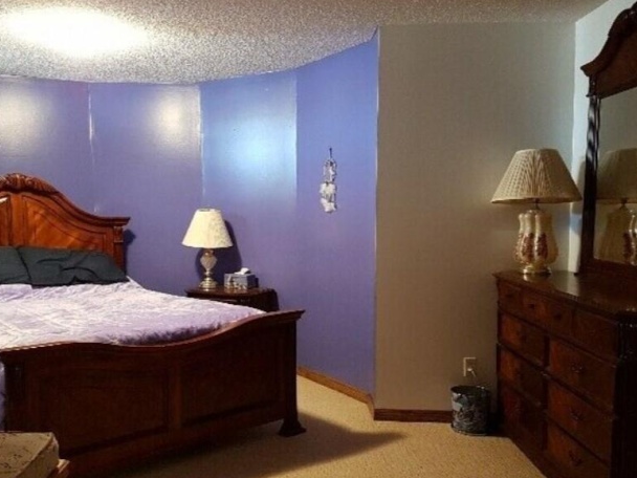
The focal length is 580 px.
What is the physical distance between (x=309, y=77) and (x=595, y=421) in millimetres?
2929

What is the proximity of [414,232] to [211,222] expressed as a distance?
5.76ft

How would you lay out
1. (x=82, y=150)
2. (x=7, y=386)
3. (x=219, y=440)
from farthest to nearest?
1. (x=82, y=150)
2. (x=219, y=440)
3. (x=7, y=386)

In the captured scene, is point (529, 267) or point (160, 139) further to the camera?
point (160, 139)

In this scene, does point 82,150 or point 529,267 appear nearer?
point 529,267

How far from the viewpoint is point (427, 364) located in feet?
11.2

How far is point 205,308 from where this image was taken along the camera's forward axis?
3.28 meters

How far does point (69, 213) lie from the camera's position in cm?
436

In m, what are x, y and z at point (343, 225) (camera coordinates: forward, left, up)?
(3.94, -0.16, 0.09)

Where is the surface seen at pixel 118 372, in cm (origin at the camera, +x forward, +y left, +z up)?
(246, 87, -58)

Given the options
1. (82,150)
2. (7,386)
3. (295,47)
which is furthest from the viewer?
(82,150)

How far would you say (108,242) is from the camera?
4.54 metres

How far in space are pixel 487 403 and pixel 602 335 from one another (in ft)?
3.88

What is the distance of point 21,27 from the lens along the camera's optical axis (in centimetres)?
319

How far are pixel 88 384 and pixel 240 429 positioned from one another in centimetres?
86

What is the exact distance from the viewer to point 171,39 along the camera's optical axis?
3.52 metres

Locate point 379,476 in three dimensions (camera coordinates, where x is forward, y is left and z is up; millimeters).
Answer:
(2699, -279, -1092)

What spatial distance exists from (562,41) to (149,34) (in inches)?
92.1

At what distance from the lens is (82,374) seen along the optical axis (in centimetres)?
235

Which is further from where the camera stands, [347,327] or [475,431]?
[347,327]

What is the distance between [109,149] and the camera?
4.67 m

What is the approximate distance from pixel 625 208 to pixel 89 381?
2.53 meters

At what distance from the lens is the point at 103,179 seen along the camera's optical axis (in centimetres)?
467
